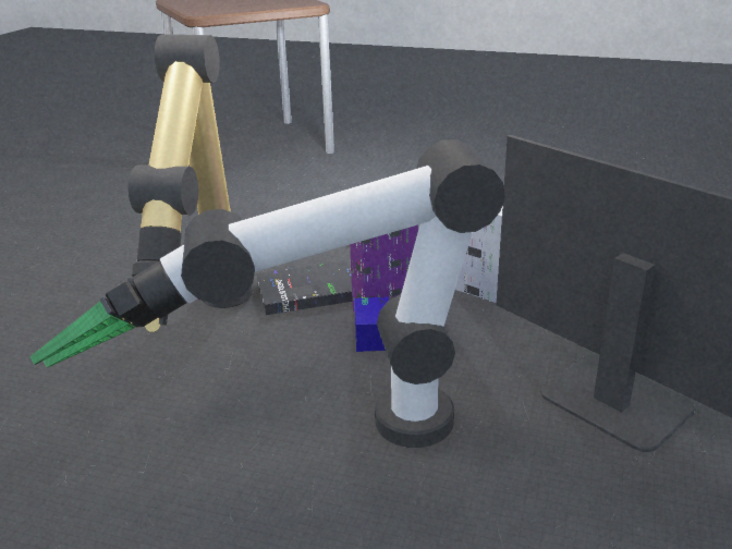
### Compute the depth of the monitor at (665, 293) in camera coordinates.
1.09 m

### hey which is further back, the point at (458, 541) or the book at (305, 287)
The book at (305, 287)

### From where the camera stands, is the point at (461, 285) or the point at (687, 406) closer?
The point at (687, 406)

### Depth reading at the point at (230, 306)?
1.55 m

### What's the length of the vector from the monitor at (665, 293) to the book at (305, 287)?
0.76 m

